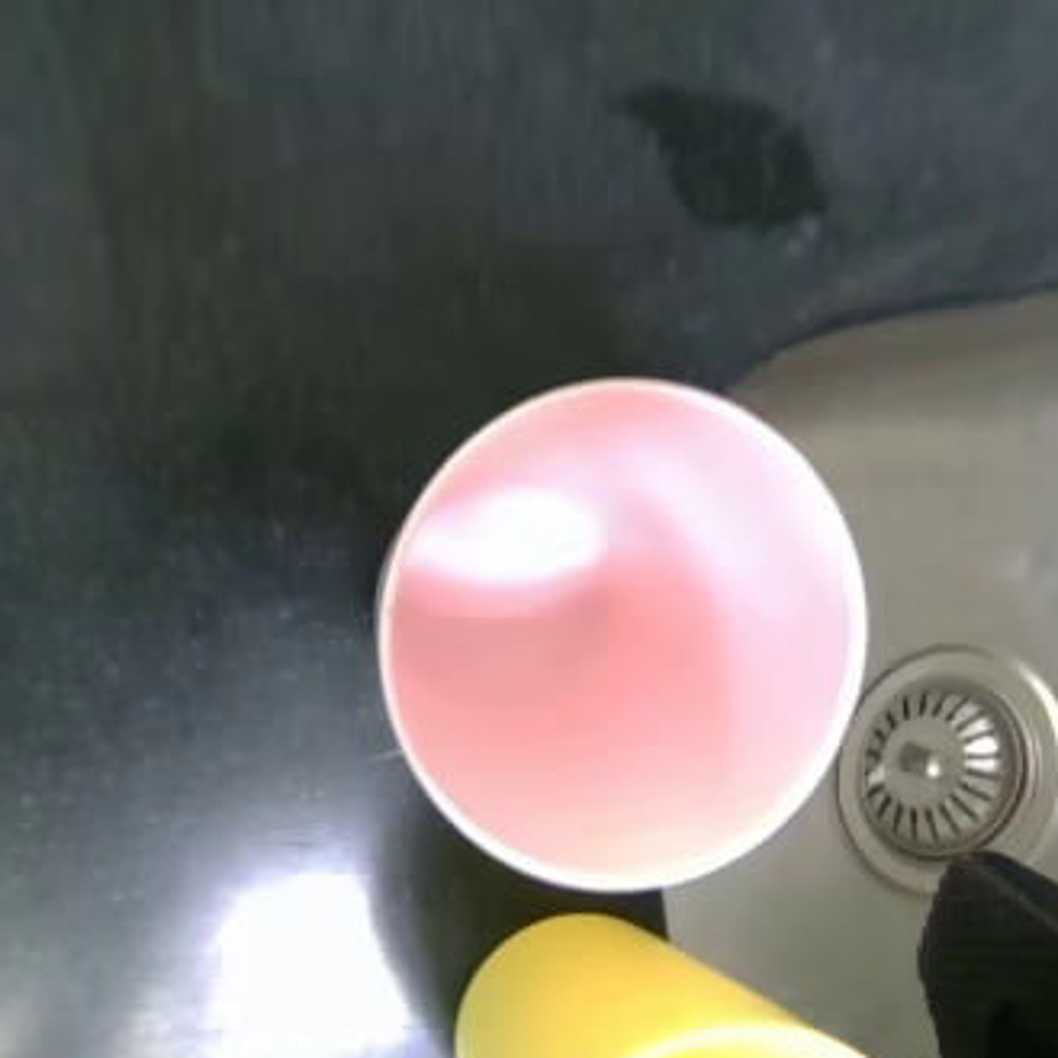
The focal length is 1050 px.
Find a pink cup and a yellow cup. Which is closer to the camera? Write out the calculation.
Pink cup: at (622, 628), depth ~ 21.4 cm
Yellow cup: at (680, 1046), depth ~ 15.7 cm
Compare the depths: 15.7 < 21.4
Answer: yellow cup
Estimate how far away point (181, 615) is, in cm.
23.0
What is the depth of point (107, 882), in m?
0.23
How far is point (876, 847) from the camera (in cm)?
47.6
